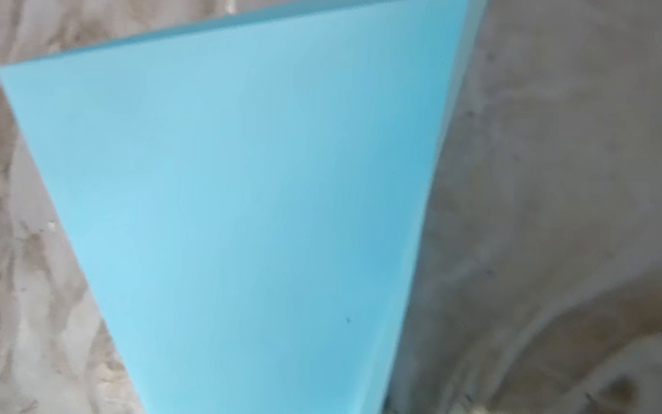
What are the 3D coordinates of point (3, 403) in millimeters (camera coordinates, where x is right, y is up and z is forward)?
(-147, -83, 219)

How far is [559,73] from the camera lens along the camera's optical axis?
0.291 feet

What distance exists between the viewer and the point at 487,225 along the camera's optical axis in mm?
100

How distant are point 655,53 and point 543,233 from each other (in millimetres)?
35

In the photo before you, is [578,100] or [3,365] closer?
[578,100]

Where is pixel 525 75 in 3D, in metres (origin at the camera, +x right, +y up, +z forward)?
(0.038, 0.024, 0.092)

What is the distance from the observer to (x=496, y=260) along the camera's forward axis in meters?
0.100

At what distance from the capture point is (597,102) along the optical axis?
0.086m

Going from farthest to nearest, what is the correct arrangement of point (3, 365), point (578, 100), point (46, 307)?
point (3, 365), point (46, 307), point (578, 100)

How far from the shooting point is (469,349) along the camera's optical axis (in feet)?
0.347

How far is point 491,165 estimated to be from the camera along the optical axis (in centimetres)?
9.7

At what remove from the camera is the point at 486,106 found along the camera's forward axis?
0.316 ft

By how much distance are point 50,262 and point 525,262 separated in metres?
0.169

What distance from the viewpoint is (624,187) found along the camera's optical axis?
86mm

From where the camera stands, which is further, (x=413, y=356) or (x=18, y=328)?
(x=18, y=328)

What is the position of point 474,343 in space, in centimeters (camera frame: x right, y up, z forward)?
(3.2, -2.9, 10.5)

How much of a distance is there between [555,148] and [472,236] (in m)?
0.024

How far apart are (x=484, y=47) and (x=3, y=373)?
234mm

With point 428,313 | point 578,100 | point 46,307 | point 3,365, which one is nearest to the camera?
point 578,100

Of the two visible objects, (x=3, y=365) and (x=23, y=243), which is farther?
(x=3, y=365)

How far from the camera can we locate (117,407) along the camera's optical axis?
0.577 ft

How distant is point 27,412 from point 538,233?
0.223 metres
